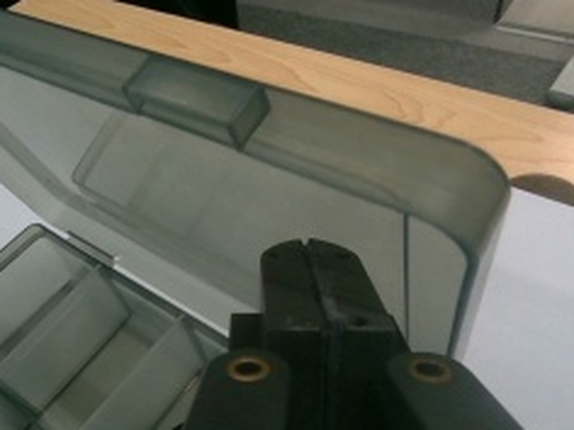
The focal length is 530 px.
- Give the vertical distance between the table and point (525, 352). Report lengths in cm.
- 0.0 cm
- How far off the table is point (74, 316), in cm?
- 3.3 cm
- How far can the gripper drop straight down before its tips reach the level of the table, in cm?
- 11.9 cm
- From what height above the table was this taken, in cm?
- 21.3 cm
